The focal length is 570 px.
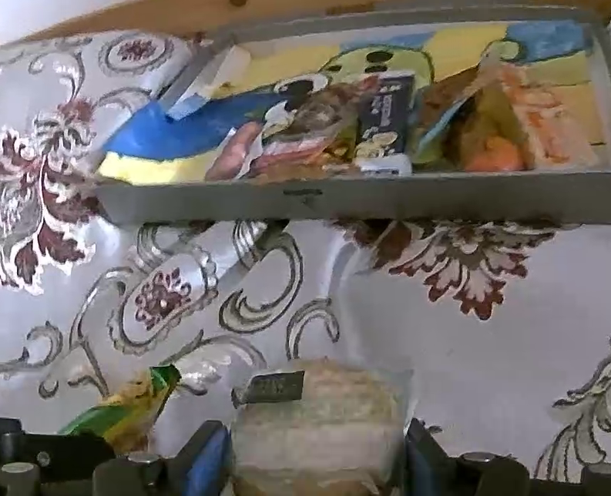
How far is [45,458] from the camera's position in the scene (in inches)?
5.34

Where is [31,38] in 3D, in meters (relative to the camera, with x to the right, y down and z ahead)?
(-0.340, -0.267, 0.629)

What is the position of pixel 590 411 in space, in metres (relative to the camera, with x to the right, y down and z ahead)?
(0.129, 0.072, 0.230)

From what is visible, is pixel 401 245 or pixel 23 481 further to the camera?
pixel 401 245

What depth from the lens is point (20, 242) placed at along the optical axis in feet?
1.322

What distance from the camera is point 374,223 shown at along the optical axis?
0.339 metres

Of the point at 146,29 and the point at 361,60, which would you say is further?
the point at 146,29

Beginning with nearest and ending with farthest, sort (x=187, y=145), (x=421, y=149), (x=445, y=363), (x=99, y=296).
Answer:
(x=445, y=363) → (x=421, y=149) → (x=99, y=296) → (x=187, y=145)

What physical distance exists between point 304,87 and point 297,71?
35mm

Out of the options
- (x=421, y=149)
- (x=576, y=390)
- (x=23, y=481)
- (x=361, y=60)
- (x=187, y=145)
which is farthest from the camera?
(x=361, y=60)

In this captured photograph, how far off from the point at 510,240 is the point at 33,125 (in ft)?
1.302

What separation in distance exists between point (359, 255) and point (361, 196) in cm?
3.4

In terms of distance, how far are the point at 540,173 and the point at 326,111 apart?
0.162 meters

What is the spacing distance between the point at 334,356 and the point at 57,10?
24.75 inches

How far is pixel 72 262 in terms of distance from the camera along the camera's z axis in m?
0.402

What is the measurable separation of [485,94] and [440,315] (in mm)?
149

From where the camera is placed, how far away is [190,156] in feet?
1.467

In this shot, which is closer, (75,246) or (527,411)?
(527,411)

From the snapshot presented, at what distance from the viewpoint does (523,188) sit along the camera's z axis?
0.934 ft

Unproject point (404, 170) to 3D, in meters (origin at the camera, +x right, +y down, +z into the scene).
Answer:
(0.059, -0.047, 0.342)

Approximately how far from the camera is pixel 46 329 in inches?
14.78

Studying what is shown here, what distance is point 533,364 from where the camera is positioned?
25.6 cm

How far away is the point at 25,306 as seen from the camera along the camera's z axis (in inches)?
15.08
